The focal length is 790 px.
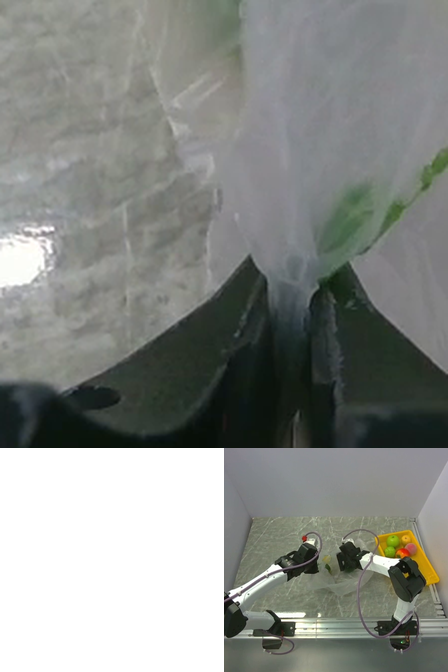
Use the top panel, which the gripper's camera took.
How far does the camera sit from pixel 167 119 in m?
0.279

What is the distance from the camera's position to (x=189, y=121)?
0.280m

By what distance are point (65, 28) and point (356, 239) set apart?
0.173 m

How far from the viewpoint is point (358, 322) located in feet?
0.332

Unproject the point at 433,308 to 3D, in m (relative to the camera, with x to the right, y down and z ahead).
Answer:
(0.079, 0.032, 0.293)

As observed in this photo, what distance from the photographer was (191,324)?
0.103 metres

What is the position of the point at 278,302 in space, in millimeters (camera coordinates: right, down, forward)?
(8, 11, 112)

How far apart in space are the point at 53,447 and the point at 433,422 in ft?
0.053

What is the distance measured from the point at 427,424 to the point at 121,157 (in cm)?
25.5

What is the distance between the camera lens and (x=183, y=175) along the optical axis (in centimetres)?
28.5

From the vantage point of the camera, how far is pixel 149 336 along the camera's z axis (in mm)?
300

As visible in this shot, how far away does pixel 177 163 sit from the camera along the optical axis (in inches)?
11.18

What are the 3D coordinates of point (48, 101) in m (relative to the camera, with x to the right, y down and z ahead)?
(-0.058, -0.042, 0.275)

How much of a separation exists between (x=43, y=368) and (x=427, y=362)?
0.765 feet

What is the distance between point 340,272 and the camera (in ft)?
0.403

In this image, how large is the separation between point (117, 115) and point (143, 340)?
0.084 metres

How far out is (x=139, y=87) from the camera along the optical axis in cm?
27.6
